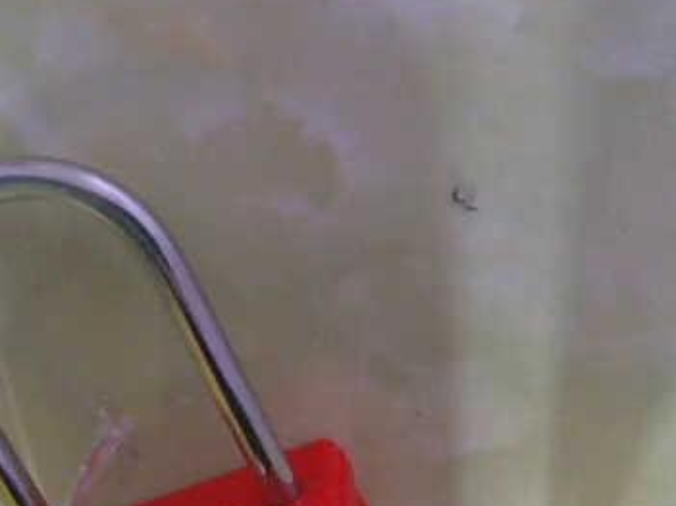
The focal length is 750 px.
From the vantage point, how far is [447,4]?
2.91 inches

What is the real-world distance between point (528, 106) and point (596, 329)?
25 mm

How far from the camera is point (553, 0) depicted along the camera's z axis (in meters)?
0.074

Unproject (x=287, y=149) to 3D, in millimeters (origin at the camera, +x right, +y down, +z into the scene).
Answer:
(-5, -10, 77)

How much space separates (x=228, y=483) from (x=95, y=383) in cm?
1.9

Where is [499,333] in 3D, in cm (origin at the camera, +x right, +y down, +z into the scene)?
(1.8, 0.9, 8.3)

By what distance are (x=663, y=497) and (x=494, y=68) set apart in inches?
2.13

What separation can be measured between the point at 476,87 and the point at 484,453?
0.041 meters

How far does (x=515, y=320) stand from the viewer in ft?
0.271

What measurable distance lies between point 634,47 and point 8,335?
7.2 cm

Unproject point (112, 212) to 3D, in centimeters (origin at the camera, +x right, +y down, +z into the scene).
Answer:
(-2.2, -0.4, 7.3)

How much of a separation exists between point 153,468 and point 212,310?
0.022m

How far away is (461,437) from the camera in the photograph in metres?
0.087

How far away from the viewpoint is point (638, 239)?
8.0 centimetres

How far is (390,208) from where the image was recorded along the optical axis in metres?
0.079

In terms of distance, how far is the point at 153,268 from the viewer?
0.245 feet

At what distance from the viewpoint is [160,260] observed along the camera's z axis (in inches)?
2.93

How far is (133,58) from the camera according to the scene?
2.94 inches
